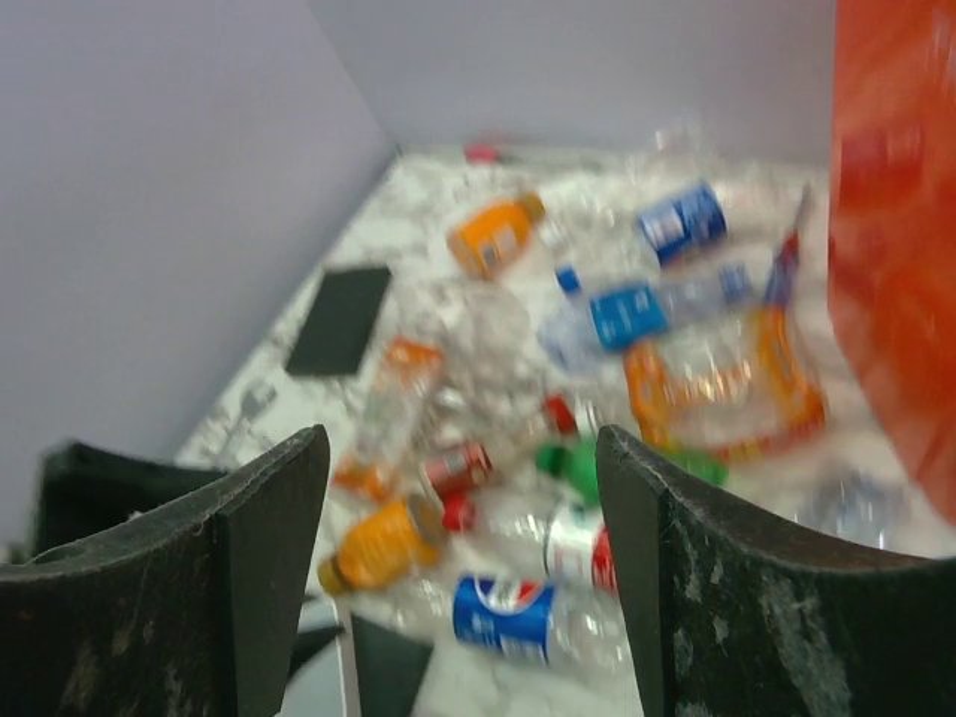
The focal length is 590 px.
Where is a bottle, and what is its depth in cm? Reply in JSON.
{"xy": [493, 238], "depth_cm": 66.7}
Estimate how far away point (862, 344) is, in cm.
44.2
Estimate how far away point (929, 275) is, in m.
0.304
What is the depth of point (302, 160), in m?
0.839
